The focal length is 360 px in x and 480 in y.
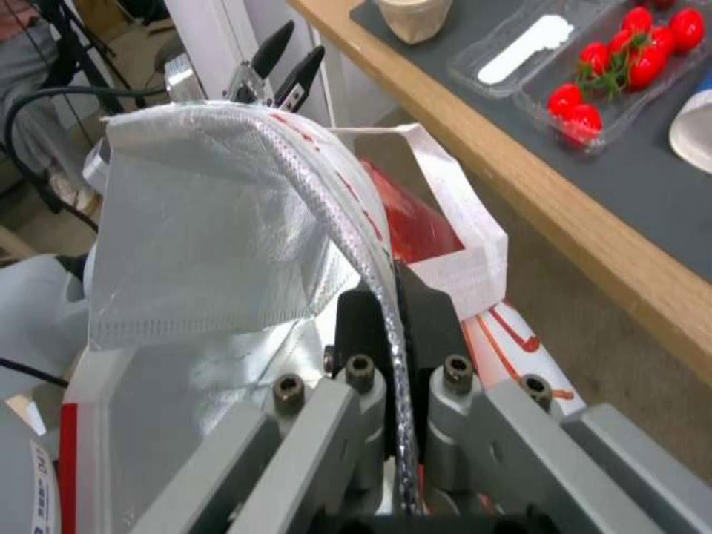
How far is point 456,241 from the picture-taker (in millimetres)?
206

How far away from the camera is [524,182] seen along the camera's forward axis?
0.331 m

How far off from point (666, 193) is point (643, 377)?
2.617 feet

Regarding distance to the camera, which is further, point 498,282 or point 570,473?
point 498,282

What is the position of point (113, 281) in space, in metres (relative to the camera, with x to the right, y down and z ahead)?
(-0.140, 0.005, 0.205)

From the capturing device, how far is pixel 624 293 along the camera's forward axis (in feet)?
0.876

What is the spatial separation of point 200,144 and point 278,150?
0.190 feet

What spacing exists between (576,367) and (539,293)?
0.616ft

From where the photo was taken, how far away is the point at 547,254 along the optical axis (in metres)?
1.107

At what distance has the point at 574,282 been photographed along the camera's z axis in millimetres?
1043

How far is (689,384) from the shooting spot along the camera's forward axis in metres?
0.858

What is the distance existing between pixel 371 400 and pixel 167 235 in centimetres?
16.4

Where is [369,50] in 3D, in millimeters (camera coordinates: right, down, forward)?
(19, -236, 510)

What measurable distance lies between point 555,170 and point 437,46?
22.6 cm

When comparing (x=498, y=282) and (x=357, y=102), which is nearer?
(x=498, y=282)

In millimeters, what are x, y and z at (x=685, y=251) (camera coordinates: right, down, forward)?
(245, -11, 263)

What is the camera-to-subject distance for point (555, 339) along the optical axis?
982mm

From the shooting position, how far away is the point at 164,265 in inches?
8.12

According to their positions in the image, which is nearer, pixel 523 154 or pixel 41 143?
pixel 523 154

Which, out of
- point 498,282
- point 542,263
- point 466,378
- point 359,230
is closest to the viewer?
point 466,378

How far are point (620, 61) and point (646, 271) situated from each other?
182 mm

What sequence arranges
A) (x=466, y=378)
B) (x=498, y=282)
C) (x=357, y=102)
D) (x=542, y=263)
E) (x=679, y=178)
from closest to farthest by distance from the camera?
(x=466, y=378)
(x=498, y=282)
(x=679, y=178)
(x=542, y=263)
(x=357, y=102)

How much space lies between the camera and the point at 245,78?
40.1cm
